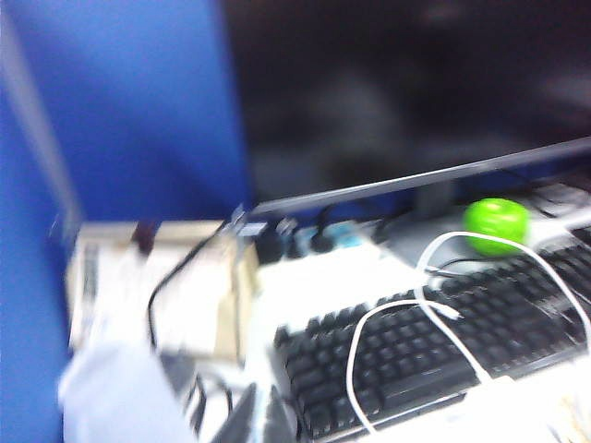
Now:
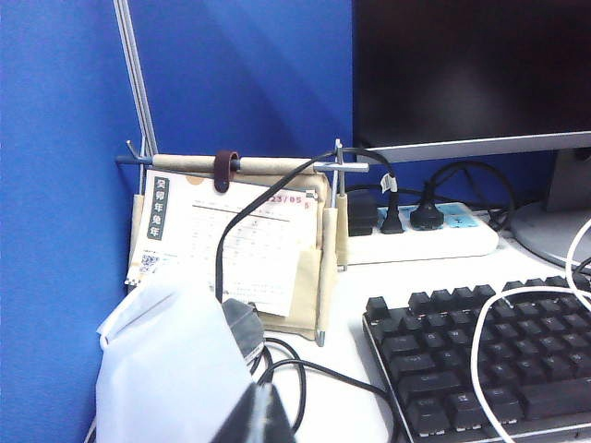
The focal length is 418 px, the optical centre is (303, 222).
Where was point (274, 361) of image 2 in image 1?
[206, 391]
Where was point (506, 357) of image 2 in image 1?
[372, 364]
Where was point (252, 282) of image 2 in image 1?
[181, 328]
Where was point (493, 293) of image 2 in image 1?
[366, 311]
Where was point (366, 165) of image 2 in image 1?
[263, 224]
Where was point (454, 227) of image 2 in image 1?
[344, 247]
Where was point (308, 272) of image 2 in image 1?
[227, 314]
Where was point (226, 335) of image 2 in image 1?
[165, 386]
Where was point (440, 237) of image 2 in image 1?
[333, 258]
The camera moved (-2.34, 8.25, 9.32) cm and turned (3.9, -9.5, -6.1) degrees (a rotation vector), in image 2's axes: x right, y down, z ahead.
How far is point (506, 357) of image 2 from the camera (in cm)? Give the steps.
Match in image 1: (372, 364)
Lens distortion: small
Without the rotation = (372, 364) rotated by (-3.9, 9.5, 6.1) degrees = (430, 414)
Shift in x = 430 - 506 = -76 px
Pixels from centre = 430 - 303 = 127 px
Depth = (focal length * move right - pixels from centre * move ahead) / shift = (418 * (-2.34) - 127 * 9.32) / (-76) = (-978.12 - 1183.64) / (-76) = -2161.76 / (-76) = 28.4 cm
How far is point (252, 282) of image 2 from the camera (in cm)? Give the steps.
Match in image 1: (181, 328)
Lens distortion: small
Without the rotation = (181, 328) rotated by (-3.9, 9.5, 6.1) degrees = (240, 345)
Shift in y = 345 - 282 = 63 px
Pixels from centre = 345 - 222 = 123 px
Depth = (focal length * move down - pixels from centre * move ahead) / shift = (418 * 8.25 - 123 * 9.32) / 63 = (3448.5 - 1146.36) / 63 = 2302.14 / 63 = 36.5 cm
